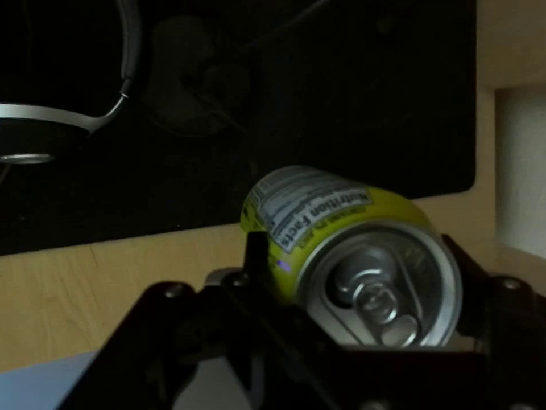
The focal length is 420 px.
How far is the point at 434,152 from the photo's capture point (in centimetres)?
50.8

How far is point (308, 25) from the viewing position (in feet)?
1.450

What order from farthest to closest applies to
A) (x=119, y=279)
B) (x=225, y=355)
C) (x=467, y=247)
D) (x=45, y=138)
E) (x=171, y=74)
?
(x=467, y=247), (x=119, y=279), (x=171, y=74), (x=45, y=138), (x=225, y=355)

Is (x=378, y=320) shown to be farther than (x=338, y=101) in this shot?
No

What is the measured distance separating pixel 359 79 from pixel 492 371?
0.428m

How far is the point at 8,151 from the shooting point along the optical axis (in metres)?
0.341

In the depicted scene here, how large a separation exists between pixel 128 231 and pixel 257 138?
0.559ft

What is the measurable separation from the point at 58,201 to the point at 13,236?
0.184 feet

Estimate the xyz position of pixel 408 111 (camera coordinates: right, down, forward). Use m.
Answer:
(0.159, -0.110, 0.488)

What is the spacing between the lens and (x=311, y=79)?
0.455 m

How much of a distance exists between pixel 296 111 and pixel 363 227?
1.116ft

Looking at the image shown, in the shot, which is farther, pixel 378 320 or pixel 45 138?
pixel 45 138

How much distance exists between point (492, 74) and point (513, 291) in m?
0.448

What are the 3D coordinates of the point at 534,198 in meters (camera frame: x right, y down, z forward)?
(0.333, -0.008, 0.528)

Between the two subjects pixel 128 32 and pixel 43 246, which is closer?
pixel 128 32

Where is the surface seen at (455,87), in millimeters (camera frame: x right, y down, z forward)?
(216, -140, 495)

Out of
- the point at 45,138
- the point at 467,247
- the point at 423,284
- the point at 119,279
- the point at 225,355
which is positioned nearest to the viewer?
the point at 225,355

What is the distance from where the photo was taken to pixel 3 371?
0.447m

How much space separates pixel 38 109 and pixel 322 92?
277 mm

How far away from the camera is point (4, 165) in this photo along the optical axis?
0.407 metres

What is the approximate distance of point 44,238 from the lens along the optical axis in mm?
429

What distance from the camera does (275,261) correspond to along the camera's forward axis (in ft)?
0.465

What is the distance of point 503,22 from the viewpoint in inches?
17.26
